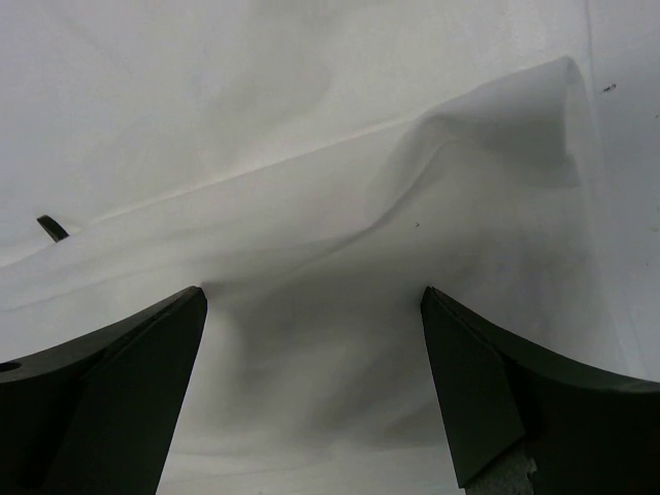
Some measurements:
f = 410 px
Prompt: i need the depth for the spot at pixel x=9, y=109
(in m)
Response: 0.157

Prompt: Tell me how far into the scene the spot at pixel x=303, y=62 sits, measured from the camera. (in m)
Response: 0.134

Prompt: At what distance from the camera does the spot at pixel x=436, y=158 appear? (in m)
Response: 0.136

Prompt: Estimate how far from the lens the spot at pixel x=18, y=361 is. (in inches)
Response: 3.2

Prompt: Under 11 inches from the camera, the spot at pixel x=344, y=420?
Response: yep

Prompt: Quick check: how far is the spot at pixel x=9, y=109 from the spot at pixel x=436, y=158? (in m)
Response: 0.165

